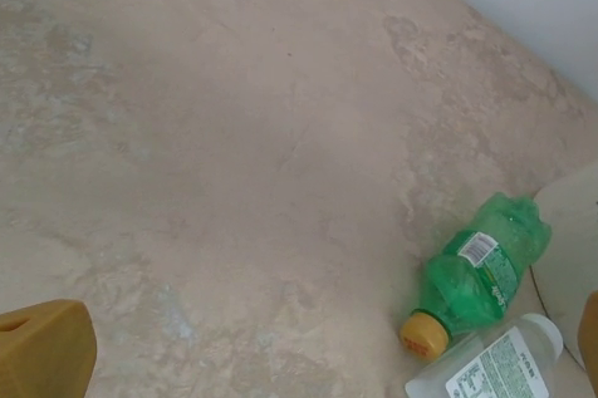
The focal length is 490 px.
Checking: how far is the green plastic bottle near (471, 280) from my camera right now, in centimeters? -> 34.4
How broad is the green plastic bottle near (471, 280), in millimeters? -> 60
